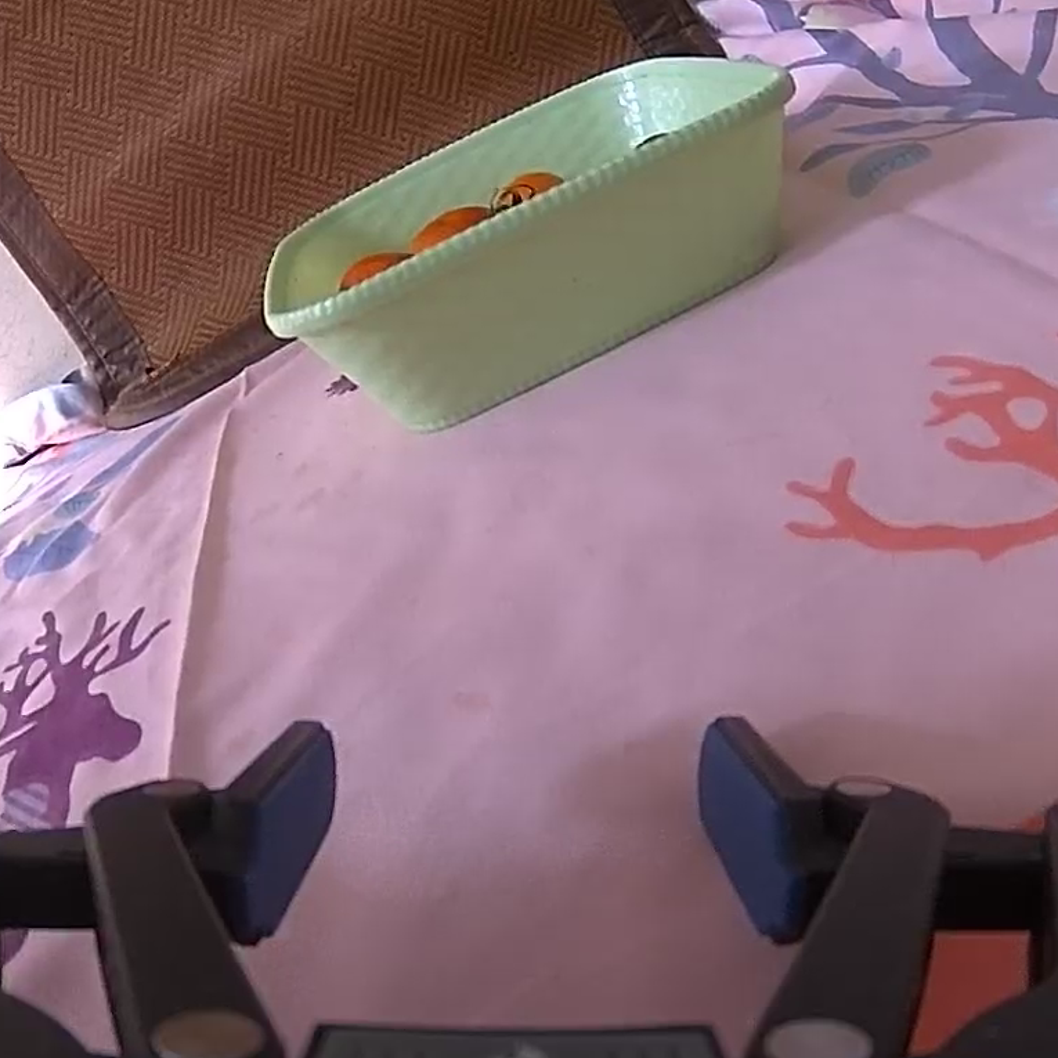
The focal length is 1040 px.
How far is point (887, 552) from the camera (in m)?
0.186
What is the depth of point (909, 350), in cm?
23.4
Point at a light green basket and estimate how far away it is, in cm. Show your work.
Position in the image: (661, 215)
Endpoints: (318, 353), (782, 121)
Size in pixels = sqrt((782 - 318)^2 + (353 - 121)^2) = 519 px
Actual size: about 14.8 cm
Depth = focal length * actual size / size in pixels = 1040 * 14.8 / 519 = 29.7 cm
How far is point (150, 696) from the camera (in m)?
0.258
